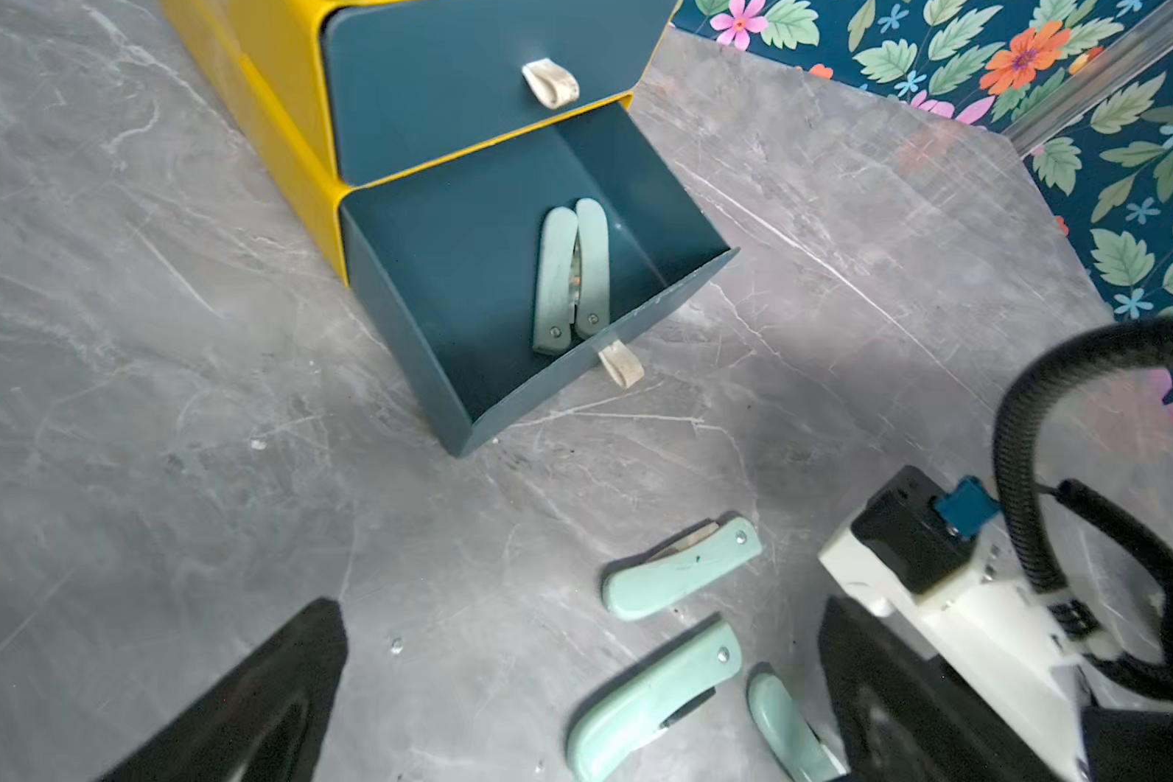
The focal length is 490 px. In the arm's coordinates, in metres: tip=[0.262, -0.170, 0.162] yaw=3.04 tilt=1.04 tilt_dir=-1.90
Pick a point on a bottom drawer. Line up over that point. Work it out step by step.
Bottom drawer: at (441, 231)
Where the gripper would land: (472, 640)
Gap right in the picture ≈ -0.043 m
Gap up in the picture ≈ 0.201 m
Picture right, in the arm's axes = (cos(yaw), sin(yaw)) = (cos(3.04), sin(3.04)) = (-0.995, 0.101)
Picture up, in the arm's axes = (-sin(yaw), cos(yaw)) = (-0.101, -0.995)
Move = gap right × picture right + gap up × picture up = -0.043 × (-0.995, 0.101) + 0.201 × (-0.101, -0.995) = (0.022, -0.204) m
New position = tip + move = (0.262, -0.170) + (0.022, -0.204) = (0.284, -0.374) m
Distance to move = √(0.022² + (-0.204)²) = 0.205 m
Lined up before moving (within 0.02 m)? 0.205 ≥ 0.02, so no
